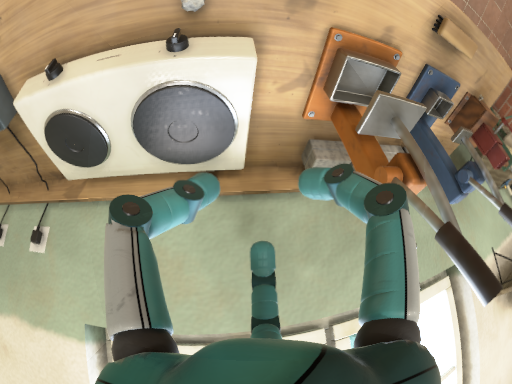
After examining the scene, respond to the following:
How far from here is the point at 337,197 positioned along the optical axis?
101 mm

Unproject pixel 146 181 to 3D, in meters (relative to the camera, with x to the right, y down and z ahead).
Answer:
(-0.291, -0.028, 0.521)

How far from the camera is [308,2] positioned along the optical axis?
0.236 meters

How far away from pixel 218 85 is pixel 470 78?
0.674 metres

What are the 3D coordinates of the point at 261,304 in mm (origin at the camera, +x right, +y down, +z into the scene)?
(4, 74, 128)

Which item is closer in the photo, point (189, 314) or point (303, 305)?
point (189, 314)

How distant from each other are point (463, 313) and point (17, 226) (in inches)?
64.44

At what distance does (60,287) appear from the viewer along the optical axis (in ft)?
1.142

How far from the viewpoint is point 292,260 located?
47.9 centimetres

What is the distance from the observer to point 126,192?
496 mm

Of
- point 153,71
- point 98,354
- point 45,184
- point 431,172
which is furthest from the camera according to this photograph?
point 45,184

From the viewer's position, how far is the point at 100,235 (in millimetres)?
444

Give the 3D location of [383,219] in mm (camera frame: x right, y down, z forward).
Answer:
(45, 10, 66)

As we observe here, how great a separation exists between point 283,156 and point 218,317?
1.393 ft

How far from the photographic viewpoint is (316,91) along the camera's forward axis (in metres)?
0.378

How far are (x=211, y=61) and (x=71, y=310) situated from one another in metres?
0.610

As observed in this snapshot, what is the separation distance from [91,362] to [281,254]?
55.7cm

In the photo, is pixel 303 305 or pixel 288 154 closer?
pixel 303 305

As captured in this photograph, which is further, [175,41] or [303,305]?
[303,305]

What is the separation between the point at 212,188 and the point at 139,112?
0.262 metres

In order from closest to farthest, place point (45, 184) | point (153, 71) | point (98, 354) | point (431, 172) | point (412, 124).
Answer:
point (431, 172), point (153, 71), point (412, 124), point (98, 354), point (45, 184)

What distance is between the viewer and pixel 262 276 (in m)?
0.143

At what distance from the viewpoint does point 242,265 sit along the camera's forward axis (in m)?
0.461
